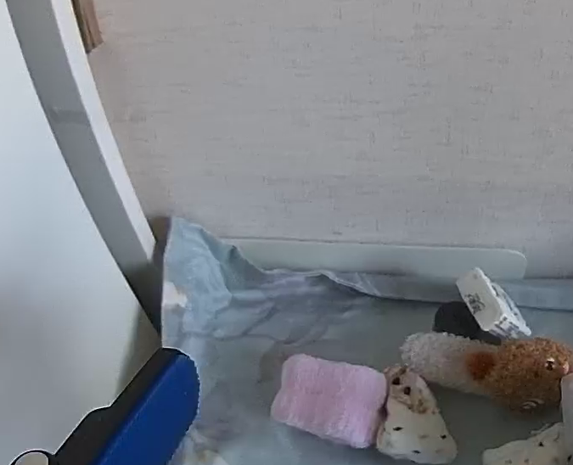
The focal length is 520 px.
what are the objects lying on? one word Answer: Cloth
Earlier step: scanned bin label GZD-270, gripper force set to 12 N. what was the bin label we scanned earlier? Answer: GZD-270
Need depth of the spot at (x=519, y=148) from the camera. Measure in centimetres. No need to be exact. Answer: ~32 cm
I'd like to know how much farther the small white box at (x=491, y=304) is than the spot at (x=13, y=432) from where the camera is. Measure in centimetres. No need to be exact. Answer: ~8 cm
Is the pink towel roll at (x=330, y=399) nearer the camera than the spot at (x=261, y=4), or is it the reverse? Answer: the spot at (x=261, y=4)
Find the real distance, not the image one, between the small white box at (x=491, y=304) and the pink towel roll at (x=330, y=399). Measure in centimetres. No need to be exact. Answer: ~13 cm
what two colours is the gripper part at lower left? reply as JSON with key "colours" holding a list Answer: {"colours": ["blue", "black"]}
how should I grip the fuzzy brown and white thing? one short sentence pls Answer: Grip it gently around the middle, since it looks soft and will squash.
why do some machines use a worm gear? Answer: It gives a large speed reduction in a compact space and often resists being driven backwards.
